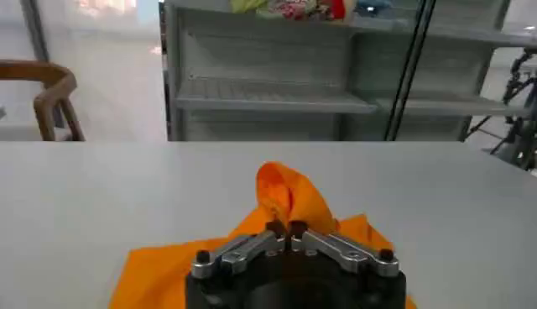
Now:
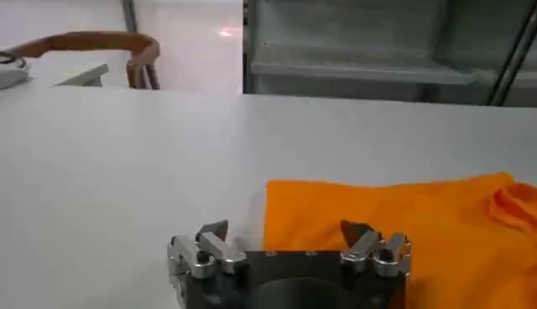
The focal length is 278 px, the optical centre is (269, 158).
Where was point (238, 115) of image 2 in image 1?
[150, 168]
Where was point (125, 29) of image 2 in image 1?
[34, 58]
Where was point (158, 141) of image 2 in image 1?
[57, 207]
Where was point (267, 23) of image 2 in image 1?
[192, 57]
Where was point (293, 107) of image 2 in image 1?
[206, 155]
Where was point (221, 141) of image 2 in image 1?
[127, 201]
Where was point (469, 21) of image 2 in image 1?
[369, 59]
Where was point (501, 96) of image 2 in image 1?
[396, 125]
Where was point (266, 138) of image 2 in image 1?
[174, 192]
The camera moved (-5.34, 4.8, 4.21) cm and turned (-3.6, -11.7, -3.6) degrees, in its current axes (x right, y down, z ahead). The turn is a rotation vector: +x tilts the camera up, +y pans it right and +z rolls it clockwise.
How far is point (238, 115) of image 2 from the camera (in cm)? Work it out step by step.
Match in image 1: (150, 168)
Lens distortion: small
Without the rotation = (150, 168) rotated by (3.6, 11.7, 3.6) degrees = (213, 145)
Disparity in y = 145 − 115 = 30 px
Pixels from centre = 145 − 158 = -13 px
Depth = (focal length × move down − pixels from centre × move ahead) / disparity = (278 × 4.8 − (-13) × 4.21) / 30 = (1334.4 − (-54.73)) / 30 = 1389.13 / 30 = 46.3 cm
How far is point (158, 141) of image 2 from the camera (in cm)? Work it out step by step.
Match in image 1: (57, 207)
Lens distortion: small
Without the rotation = (57, 207) rotated by (3.6, 11.7, 3.6) degrees = (135, 174)
Disparity in y = 174 − 141 = 33 px
Pixels from centre = 174 − 158 = 16 px
Depth = (focal length × move down − pixels from centre × move ahead) / disparity = (278 × 4.8 − 16 × 4.21) / 33 = (1334.4 − 67.36) / 33 = 1267.04 / 33 = 38.4 cm
